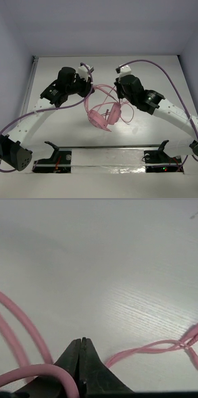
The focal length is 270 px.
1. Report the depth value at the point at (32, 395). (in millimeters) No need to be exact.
73mm
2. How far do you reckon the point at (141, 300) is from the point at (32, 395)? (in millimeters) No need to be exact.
340mm
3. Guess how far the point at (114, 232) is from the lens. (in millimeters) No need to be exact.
427mm
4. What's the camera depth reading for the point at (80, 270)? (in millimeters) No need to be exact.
409mm
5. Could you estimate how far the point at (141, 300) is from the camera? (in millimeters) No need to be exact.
402mm
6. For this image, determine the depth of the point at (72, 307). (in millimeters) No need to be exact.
394mm
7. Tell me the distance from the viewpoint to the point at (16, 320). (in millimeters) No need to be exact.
385mm
